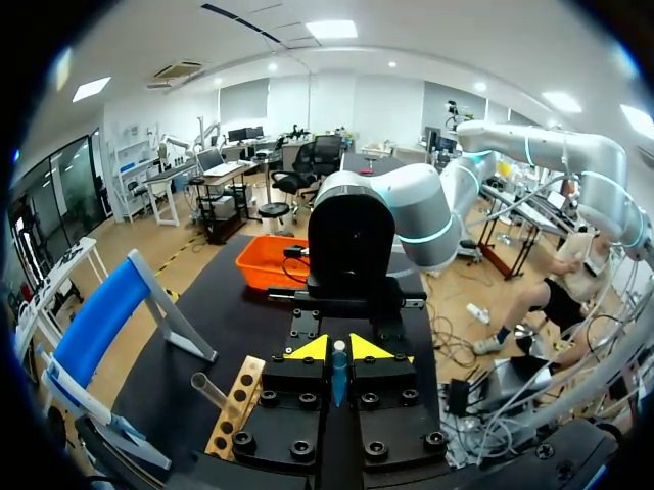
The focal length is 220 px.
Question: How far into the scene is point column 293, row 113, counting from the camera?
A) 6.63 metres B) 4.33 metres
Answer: B

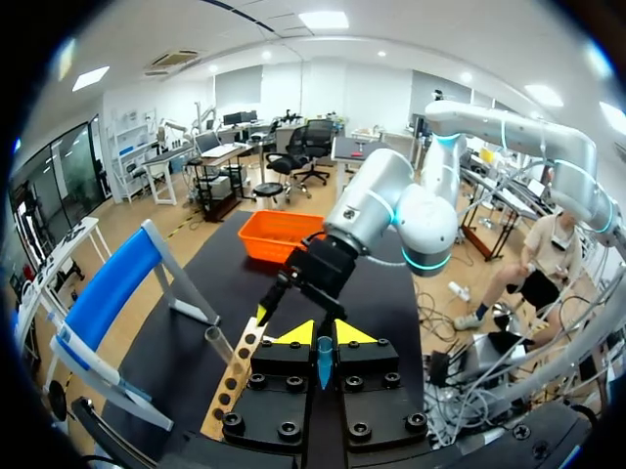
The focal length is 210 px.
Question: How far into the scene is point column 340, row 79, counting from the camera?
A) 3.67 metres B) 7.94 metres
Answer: A

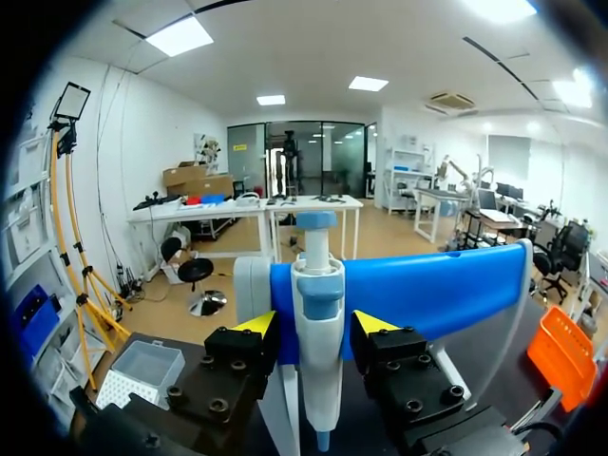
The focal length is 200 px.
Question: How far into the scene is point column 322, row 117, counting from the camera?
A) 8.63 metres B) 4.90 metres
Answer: B

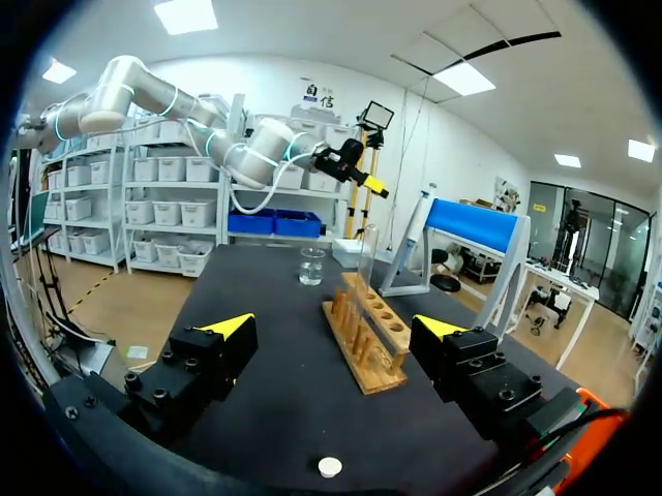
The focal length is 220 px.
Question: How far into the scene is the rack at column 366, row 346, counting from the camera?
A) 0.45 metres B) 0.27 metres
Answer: B

